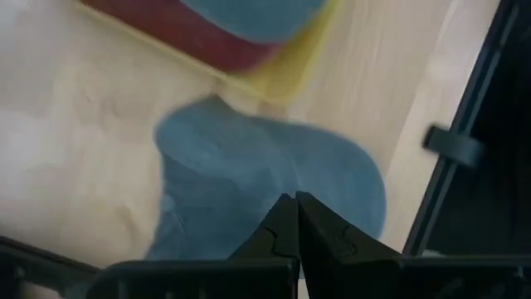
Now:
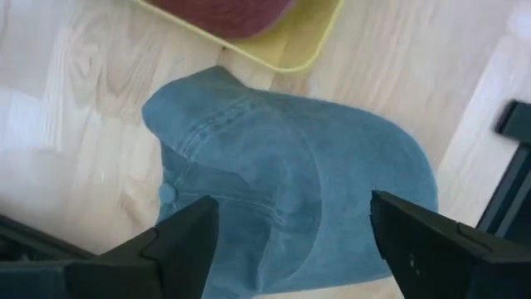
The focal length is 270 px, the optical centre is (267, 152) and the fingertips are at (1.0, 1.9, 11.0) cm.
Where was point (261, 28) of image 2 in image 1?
[251, 66]
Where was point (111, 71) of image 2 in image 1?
[115, 97]
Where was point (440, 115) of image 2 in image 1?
[384, 135]
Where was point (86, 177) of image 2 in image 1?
[86, 191]
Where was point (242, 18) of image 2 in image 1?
[235, 57]
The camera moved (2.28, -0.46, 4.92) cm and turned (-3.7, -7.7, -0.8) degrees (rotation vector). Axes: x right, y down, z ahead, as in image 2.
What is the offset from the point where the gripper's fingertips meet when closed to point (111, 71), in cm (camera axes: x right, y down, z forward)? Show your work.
Same point in image 1: (115, 97)
Lens distortion: small
Without the rotation = (115, 97) rotated by (3.7, 7.7, 0.8) degrees = (159, 81)
Parallax in x = 159 − 111 = 48 px
Pixels from centre = 159 − 267 = -108 px
Depth = (focal length × move right − pixels from centre × move ahead) / parallax = (270 × 2.28 − (-108) × 4.92) / 48 = (615.6 − (-531.36)) / 48 = 1146.96 / 48 = 23.9 cm
Right of the camera ≈ -14.0 cm
Down from the camera ≈ -7.2 cm
Offset = (right, down, depth) − fingertips = (-14.0, -7.2, 23.9) − (1.0, 1.9, 11.0) = (-15.0, -9.1, 12.9) cm
Is that point where the fingertips would close? no
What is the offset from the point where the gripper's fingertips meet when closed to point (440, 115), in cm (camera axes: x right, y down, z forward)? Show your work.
Same point in image 1: (384, 135)
Lens distortion: small
Without the rotation = (384, 135) rotated by (3.7, 7.7, 0.8) degrees = (431, 118)
Parallax in x = 431 − 440 = -9 px, too small to triangulate
Depth by eye ≈ 21.1 cm
Right of the camera ≈ 13.7 cm
Down from the camera ≈ -2.9 cm
Offset = (right, down, depth) − fingertips = (13.7, -2.9, 21.1) − (1.0, 1.9, 11.0) = (12.7, -4.8, 10.1) cm
Is that point where the fingertips would close? no
